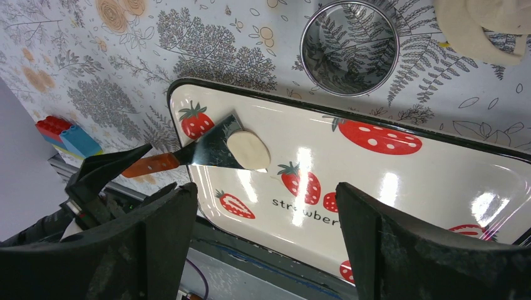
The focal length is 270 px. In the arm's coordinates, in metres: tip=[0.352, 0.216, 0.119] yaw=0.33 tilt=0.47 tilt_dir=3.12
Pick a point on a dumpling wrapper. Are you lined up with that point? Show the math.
Dumpling wrapper: at (248, 148)
Where the gripper would land: (327, 93)
Gap right in the image ~ -0.080 m
Gap up in the image ~ -0.087 m
Image right, in the arm's axes = (cos(yaw), sin(yaw)) = (cos(0.33), sin(0.33)) = (0.946, 0.324)
Image up, in the arm's axes = (-sin(yaw), cos(yaw)) = (-0.324, 0.946)
Move = gap right * image right + gap up * image up = -0.080 * (0.946, 0.324) + (-0.087) * (-0.324, 0.946) = (-0.047, -0.108) m
New position = tip + move = (0.352, 0.216) + (-0.047, -0.108) = (0.305, 0.108) m
Length of the move = sqrt((-0.047)**2 + (-0.108)**2) = 0.118 m
Lined up (within 0.02 m)? 0.118 >= 0.02, so no
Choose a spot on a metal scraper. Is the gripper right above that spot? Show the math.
Metal scraper: at (205, 152)
Where the gripper would land: (327, 93)
Gap right in the image ~ -0.138 m
Gap up in the image ~ -0.108 m
Image right, in the arm's axes = (cos(yaw), sin(yaw)) = (cos(0.33), sin(0.33)) = (0.946, 0.324)
Image up, in the arm's axes = (-sin(yaw), cos(yaw)) = (-0.324, 0.946)
Move = gap right * image right + gap up * image up = -0.138 * (0.946, 0.324) + (-0.108) * (-0.324, 0.946) = (-0.096, -0.147) m
New position = tip + move = (0.352, 0.216) + (-0.096, -0.147) = (0.256, 0.069) m
Length of the move = sqrt((-0.096)**2 + (-0.147)**2) = 0.176 m
Lined up (within 0.02 m)? 0.176 >= 0.02, so no
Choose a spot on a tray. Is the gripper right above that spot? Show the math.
Tray: at (452, 179)
Where the gripper would land: (327, 93)
Gap right in the image ~ 0.115 m
Gap up in the image ~ -0.053 m
Image right, in the arm's axes = (cos(yaw), sin(yaw)) = (cos(0.33), sin(0.33)) = (0.946, 0.324)
Image up, in the arm's axes = (-sin(yaw), cos(yaw)) = (-0.324, 0.946)
Move = gap right * image right + gap up * image up = 0.115 * (0.946, 0.324) + (-0.053) * (-0.324, 0.946) = (0.126, -0.013) m
New position = tip + move = (0.352, 0.216) + (0.126, -0.013) = (0.478, 0.203) m
Length of the move = sqrt(0.126**2 + (-0.013)**2) = 0.127 m
Lined up (within 0.02 m)? 0.127 >= 0.02, so no
